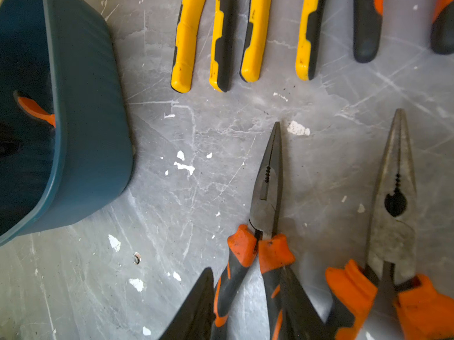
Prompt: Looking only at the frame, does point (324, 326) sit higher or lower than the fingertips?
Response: lower

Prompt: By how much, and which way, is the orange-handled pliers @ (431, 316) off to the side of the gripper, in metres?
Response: 0.076 m right

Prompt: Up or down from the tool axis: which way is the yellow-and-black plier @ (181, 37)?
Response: up

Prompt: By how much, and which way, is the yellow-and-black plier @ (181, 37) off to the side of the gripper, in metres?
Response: 0.052 m left

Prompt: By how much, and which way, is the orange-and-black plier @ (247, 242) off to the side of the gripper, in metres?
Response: 0.002 m right

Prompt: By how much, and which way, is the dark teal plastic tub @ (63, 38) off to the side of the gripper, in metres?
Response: 0.143 m left

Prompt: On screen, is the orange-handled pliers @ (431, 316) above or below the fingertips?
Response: below

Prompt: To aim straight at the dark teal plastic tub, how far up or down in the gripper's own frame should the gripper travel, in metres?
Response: 0.104 m up

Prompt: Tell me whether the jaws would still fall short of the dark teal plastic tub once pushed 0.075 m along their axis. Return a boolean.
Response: true

